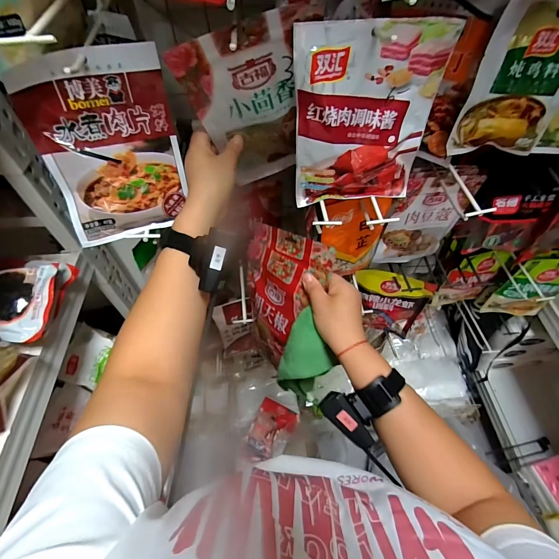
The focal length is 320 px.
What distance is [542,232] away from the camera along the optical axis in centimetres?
57.0

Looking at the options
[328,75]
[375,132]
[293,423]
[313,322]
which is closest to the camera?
[328,75]

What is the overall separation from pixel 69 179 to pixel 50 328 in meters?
0.316

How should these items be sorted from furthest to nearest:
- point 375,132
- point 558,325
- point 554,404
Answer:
point 554,404 → point 558,325 → point 375,132

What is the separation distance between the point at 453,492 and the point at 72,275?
66.5cm

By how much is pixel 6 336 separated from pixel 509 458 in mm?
1454

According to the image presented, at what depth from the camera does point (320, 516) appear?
0.239 metres

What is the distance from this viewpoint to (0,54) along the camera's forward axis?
26.3 cm

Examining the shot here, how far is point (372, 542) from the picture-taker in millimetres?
223

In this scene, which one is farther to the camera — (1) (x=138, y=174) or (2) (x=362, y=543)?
(1) (x=138, y=174)

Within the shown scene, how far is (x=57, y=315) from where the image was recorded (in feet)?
1.840

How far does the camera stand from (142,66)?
33.0cm

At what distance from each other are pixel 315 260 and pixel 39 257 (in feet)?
1.938

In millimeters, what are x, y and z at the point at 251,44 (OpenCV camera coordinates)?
(-28, -233, 314)

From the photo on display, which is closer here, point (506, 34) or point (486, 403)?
point (506, 34)

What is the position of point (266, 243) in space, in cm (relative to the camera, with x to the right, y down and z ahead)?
(-2.1, -5.8, 51.0)

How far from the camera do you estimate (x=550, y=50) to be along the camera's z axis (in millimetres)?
361

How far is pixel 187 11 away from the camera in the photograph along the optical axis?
1.666 feet

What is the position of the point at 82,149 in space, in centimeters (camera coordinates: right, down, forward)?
(-21.6, -14.3, 34.8)

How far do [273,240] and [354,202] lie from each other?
13.9cm

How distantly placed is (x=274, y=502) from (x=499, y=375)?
1.257 metres

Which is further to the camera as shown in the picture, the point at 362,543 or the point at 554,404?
the point at 554,404

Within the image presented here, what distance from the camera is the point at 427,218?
56.6 centimetres
